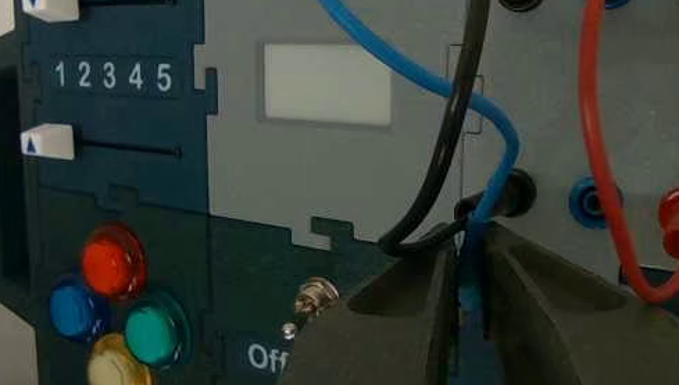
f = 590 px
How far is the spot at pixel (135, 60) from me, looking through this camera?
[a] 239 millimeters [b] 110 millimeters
a

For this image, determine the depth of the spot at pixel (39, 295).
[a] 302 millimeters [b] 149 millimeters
a

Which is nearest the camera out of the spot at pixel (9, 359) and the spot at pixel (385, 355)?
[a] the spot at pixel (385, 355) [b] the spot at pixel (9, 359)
a

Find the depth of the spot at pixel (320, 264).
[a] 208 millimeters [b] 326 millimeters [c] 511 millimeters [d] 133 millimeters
a

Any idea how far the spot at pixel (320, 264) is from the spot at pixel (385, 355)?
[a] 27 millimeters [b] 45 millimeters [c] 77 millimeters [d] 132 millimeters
d

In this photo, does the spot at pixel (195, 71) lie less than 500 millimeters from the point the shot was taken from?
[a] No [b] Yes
b

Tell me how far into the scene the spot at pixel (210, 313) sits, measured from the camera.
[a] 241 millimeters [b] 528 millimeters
a

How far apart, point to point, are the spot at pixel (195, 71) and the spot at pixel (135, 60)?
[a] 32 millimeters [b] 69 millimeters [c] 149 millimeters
a

